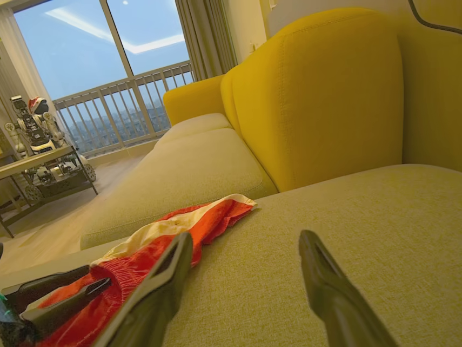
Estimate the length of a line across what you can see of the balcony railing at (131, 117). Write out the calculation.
Actual span ≈ 71.8 cm
Edge pixels: (120, 79), (139, 141)
Span in the image = √((139 − 120)² + (141 − 79)²) = 65 px
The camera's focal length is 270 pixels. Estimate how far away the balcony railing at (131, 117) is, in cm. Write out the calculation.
Depth = focal length × actual span / span in the image = 270 × 71.8 / 65 = 298.2 cm
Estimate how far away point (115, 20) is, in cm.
276.0
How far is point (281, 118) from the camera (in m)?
0.561
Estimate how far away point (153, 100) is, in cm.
312.7
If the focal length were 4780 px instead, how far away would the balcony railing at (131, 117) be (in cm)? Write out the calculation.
Depth = focal length × actual span / span in the image = 4780 × 71.8 / 65 = 5280.1 cm
